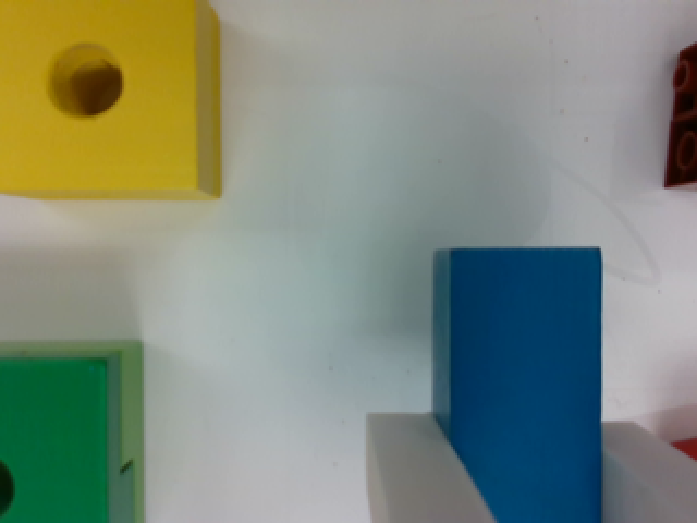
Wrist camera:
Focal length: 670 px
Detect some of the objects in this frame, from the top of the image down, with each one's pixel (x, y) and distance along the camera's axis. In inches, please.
yellow block with hole: [101, 99], 7.0 in
green block: [70, 415], 6.1 in

